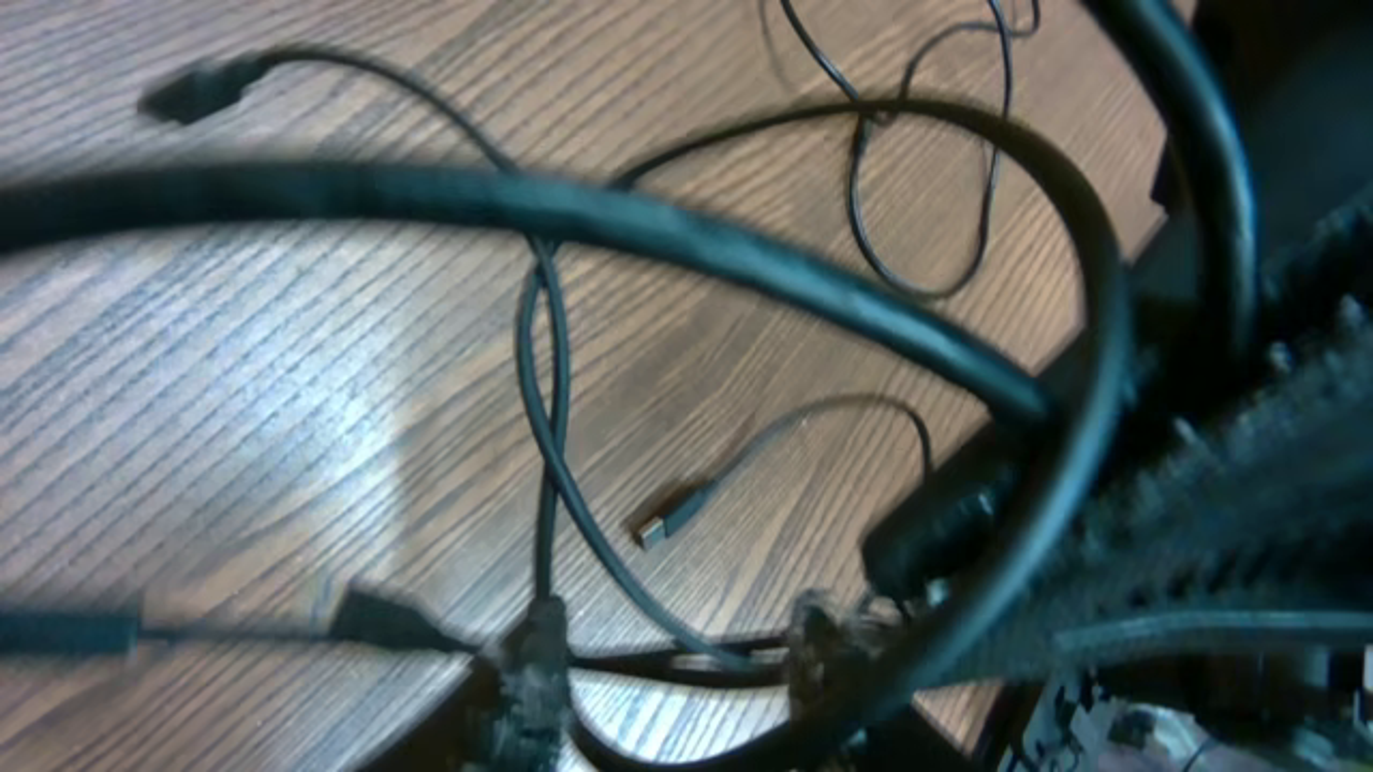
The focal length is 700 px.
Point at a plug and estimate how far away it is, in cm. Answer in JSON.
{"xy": [198, 93], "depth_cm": 25.6}
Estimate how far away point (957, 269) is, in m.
0.473
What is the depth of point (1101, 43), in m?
0.622
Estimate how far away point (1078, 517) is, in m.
0.068
